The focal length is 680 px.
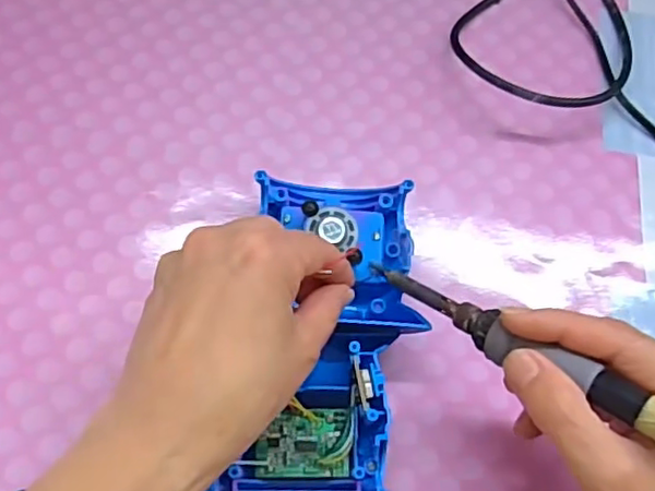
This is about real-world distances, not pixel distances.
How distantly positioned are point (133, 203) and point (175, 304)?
0.140 m

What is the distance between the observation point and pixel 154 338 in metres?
0.254

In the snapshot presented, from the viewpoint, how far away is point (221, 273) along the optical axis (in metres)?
0.255

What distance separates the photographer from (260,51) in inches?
16.46

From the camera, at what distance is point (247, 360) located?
0.813 ft

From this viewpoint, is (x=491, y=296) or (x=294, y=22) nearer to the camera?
(x=491, y=296)

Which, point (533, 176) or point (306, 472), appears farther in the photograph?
point (533, 176)

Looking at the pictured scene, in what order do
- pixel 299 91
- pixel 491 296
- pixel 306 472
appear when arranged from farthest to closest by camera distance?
pixel 299 91 → pixel 491 296 → pixel 306 472

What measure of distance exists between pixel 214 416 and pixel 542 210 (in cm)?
23.6

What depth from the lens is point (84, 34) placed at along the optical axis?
418 mm

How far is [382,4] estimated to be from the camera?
0.439 m

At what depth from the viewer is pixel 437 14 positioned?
439 millimetres

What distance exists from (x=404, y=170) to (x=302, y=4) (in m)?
0.133

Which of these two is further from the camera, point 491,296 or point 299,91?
point 299,91

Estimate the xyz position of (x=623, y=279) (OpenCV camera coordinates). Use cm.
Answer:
(16.4, 1.8, 38.0)

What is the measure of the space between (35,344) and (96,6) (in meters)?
0.218

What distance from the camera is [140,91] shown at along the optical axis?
0.407 m

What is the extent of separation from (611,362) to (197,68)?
28.6cm

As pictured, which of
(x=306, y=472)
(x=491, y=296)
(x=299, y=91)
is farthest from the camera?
(x=299, y=91)

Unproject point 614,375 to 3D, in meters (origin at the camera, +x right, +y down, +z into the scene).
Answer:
(0.109, 0.049, 0.264)

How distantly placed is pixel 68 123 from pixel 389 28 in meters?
0.206

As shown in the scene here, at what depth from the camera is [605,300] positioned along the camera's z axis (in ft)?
1.229

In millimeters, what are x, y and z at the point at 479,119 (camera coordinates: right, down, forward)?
(92, -77, 411)
